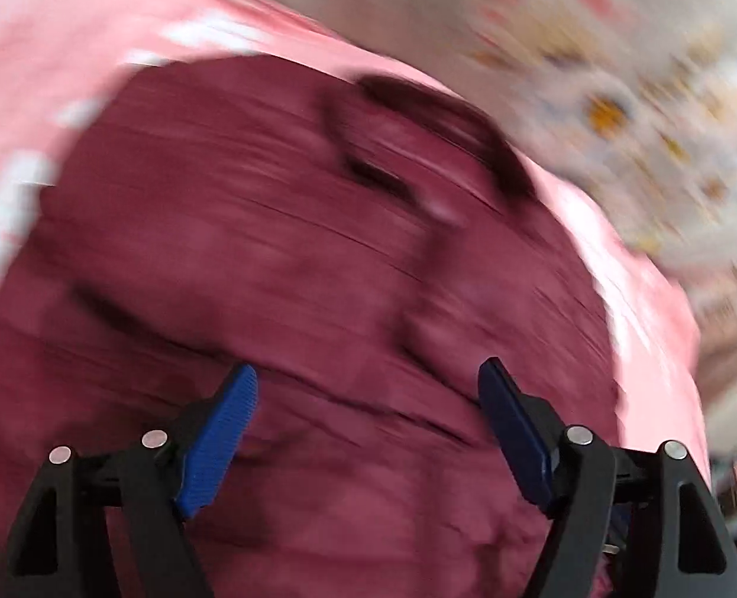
Find the distance between the surface at (490, 289) and the surface at (312, 211).

158 mm

Depth estimate for the surface at (516, 355), please.

275 mm

How much is the distance from the surface at (295, 239) to the surface at (103, 422)?

152 mm

Who's farther from the camera here, the surface at (103, 422) or the surface at (490, 289)?

the surface at (490, 289)

Along the viewing direction, how far away is the surface at (606, 152)?

448 mm

Quick one: depth of the surface at (295, 239)?

220 mm

Estimate depth: the surface at (312, 211).

237 mm

